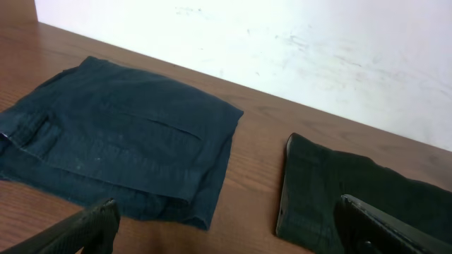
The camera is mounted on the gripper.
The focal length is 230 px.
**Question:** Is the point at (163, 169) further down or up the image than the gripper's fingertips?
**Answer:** Up

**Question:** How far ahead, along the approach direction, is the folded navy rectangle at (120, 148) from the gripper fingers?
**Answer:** 15.2 centimetres

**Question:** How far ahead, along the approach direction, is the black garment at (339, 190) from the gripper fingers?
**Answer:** 19.4 centimetres

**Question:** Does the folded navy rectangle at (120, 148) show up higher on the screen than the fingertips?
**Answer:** Yes

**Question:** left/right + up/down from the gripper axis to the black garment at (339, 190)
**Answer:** Right: 16.7 centimetres, down: 16.2 centimetres

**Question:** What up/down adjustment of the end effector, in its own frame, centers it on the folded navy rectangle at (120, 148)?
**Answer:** Down: 6.4 centimetres

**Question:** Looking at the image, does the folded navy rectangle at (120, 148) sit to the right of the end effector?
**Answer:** No

